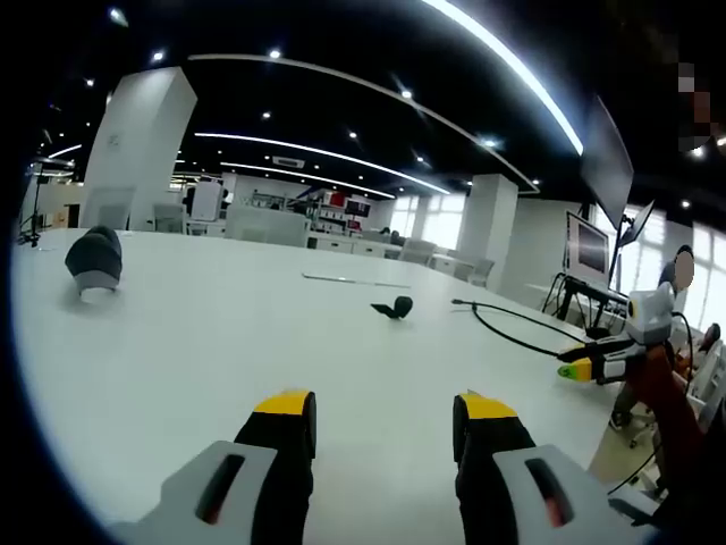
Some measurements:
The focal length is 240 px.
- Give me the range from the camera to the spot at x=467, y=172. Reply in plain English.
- Approximately 4.69 metres.
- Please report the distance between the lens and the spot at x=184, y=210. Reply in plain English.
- 1.70 metres, roughly.
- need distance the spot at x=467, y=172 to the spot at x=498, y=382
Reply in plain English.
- Just about 5.44 metres.
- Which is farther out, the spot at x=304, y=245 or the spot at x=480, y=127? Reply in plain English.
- the spot at x=480, y=127
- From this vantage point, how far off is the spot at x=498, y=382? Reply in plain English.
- Approximately 0.23 metres.
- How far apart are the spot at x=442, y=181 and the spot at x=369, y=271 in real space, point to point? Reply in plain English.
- Around 5.64 metres, point to point.
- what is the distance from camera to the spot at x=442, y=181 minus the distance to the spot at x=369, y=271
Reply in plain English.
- By about 4.78 metres.
